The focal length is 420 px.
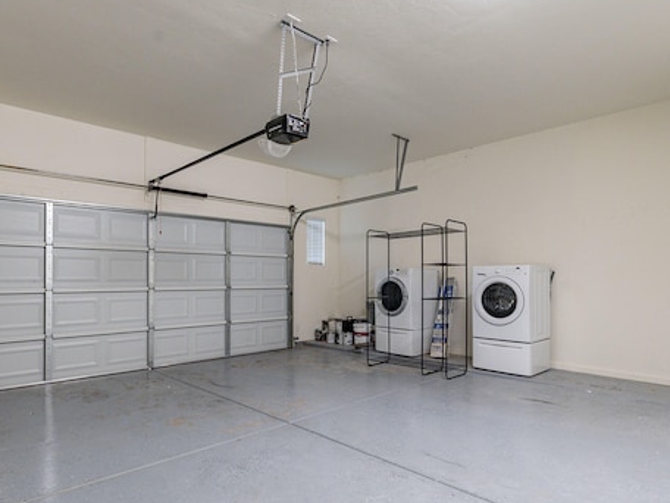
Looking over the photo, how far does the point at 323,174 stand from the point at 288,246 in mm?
1629

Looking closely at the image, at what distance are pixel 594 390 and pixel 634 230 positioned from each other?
1.91 metres

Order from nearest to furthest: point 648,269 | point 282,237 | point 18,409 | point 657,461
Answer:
point 657,461 < point 18,409 < point 648,269 < point 282,237

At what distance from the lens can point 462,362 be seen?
6021 millimetres

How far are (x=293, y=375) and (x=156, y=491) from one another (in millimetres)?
2948

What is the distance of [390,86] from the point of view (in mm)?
4321

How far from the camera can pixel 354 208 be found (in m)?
8.09

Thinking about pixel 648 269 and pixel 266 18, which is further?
pixel 648 269

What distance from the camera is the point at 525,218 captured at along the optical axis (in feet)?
19.4

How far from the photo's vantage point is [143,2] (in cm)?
292

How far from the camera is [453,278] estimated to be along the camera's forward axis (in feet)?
21.5

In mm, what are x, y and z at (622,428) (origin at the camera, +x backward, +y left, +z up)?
(-3397, -2237, -1396)

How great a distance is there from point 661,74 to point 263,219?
5.20 meters

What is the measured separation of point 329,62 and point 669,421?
4.14 m

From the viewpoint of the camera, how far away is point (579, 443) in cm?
309

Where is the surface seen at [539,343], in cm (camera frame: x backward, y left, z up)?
(-525, -248, -113)

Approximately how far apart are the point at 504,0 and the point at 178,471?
3.78 m

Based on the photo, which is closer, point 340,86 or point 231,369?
point 340,86

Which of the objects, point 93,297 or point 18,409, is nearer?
point 18,409

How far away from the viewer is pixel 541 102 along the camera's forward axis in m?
4.84

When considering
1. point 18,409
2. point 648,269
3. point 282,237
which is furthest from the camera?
point 282,237

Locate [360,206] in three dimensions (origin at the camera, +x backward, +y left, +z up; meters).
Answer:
(-8.00, -0.46, 0.83)

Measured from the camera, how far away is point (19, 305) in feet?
14.6
